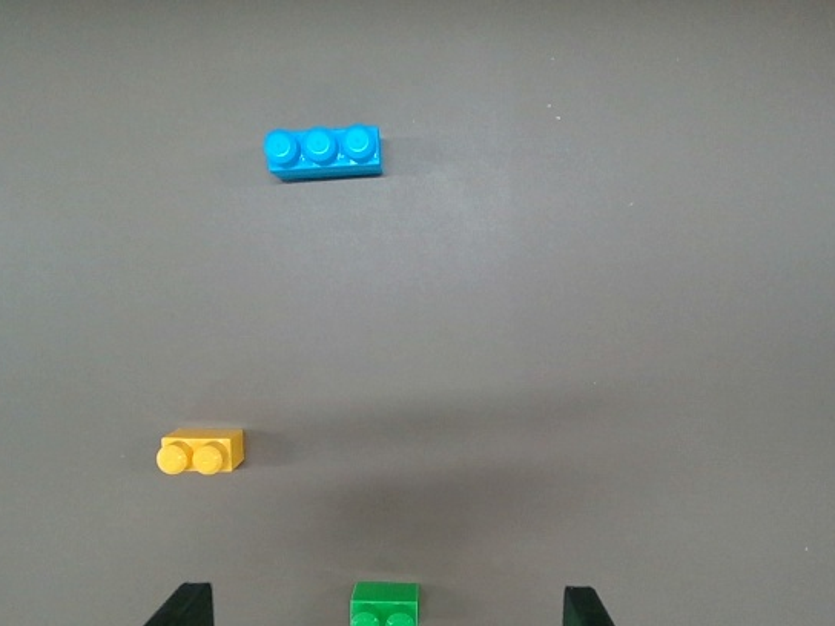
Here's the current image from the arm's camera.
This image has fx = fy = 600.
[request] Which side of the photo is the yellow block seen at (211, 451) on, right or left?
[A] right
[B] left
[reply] B
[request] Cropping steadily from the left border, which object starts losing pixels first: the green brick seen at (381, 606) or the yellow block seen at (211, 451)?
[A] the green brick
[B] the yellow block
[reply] B
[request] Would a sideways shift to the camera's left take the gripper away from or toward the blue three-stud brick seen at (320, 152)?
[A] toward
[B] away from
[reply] A
